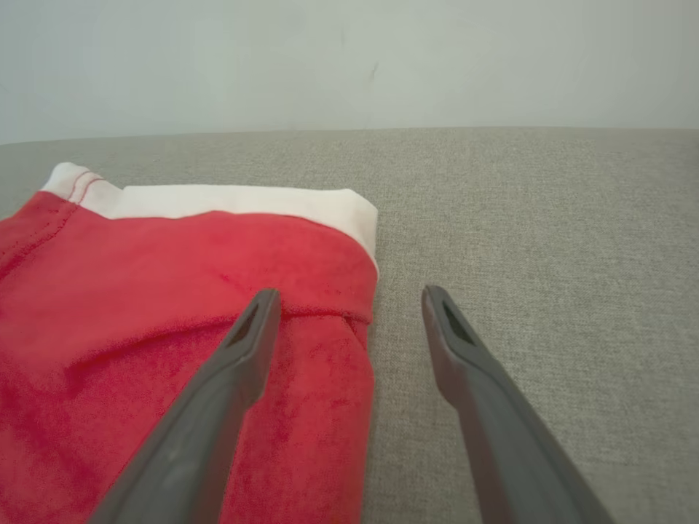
1. What distance separates the garment at column 137, row 328 from the camera? Round it.
0.12 meters
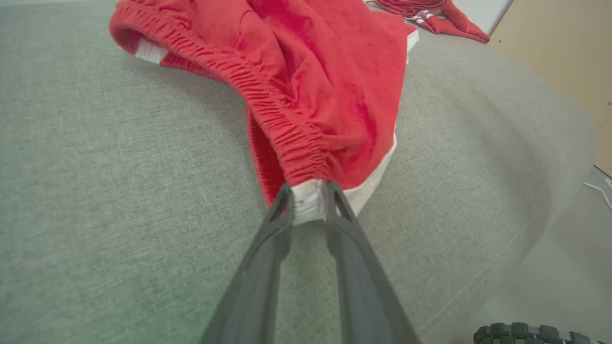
2. What distance separates the red shorts at column 335, row 71 from the camera? Round it.
0.16 meters
